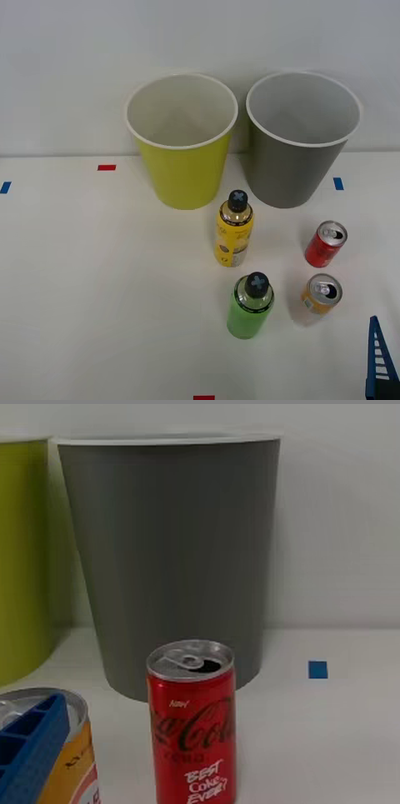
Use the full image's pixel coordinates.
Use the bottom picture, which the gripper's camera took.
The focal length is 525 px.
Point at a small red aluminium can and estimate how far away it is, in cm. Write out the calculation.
Position in the image: (192, 733)
Edge pixels: (152, 733), (235, 732)
Size in pixels = sqrt((235 - 152)**2 + (733 - 732)**2) = 83 px
Physical size ~ 5.1 cm
Depth = focal length * physical size / size in pixels = 525 * 5.1 / 83 = 32.3 cm
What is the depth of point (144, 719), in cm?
44.2
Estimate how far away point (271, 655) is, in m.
0.560
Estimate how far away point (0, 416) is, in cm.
57.1
